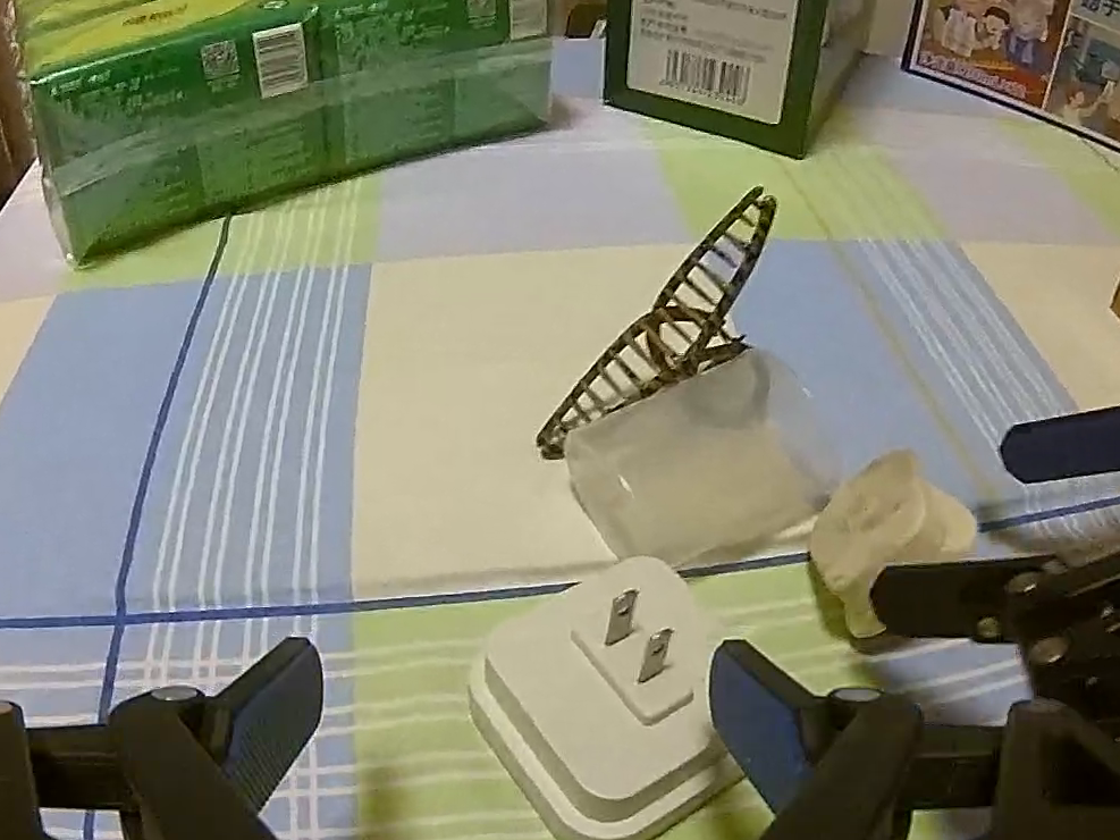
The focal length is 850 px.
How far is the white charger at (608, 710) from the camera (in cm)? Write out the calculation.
Physical size ≈ 5.8 cm
Edge pixels: (511, 774), (714, 643)
Apparent size = √((714 - 511)² + (774 - 643)²) = 242 px
Depth = focal length · physical size / apparent size = 850 · 5.8 / 242 = 20.4 cm
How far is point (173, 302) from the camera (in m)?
0.34
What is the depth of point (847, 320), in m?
0.34
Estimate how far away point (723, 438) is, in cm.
24.7
